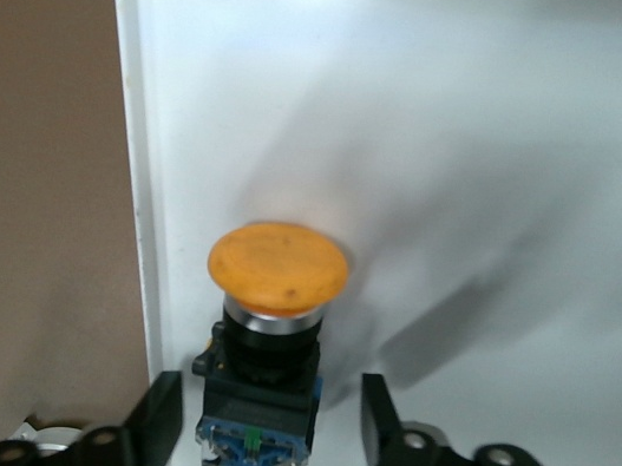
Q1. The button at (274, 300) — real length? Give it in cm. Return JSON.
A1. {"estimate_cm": 4.0}

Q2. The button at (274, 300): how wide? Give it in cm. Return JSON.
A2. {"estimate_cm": 2.8}

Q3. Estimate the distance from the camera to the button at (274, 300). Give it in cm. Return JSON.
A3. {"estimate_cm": 12.0}

